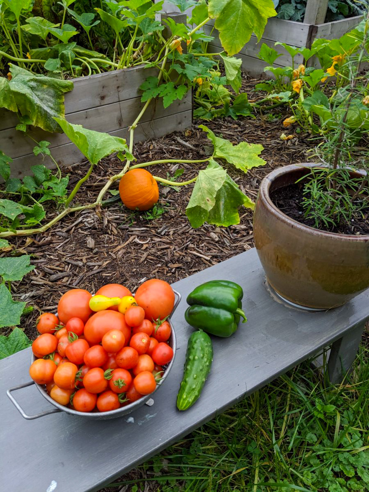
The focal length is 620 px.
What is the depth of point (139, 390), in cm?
85.9
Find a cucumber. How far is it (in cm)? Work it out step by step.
Location: (195, 369)
Edges: (184, 409), (204, 331)
Span in pixels = √((204 - 184)² + (409 - 331)²) = 81 px
Actual span ≈ 12.6 cm
Depth = focal length × actual span / span in pixels = 620 × 12.6 / 81 = 96.4 cm
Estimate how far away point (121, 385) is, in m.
0.853
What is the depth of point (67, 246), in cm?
150.8
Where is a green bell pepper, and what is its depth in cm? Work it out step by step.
Location: (216, 307)
Edges: (184, 317), (241, 300)
Span in pixels = √((241 - 184)² + (317 - 300)²) = 59 px
Actual span ≈ 9.8 cm
Depth = focal length × actual span / span in pixels = 620 × 9.8 / 59 = 103.0 cm
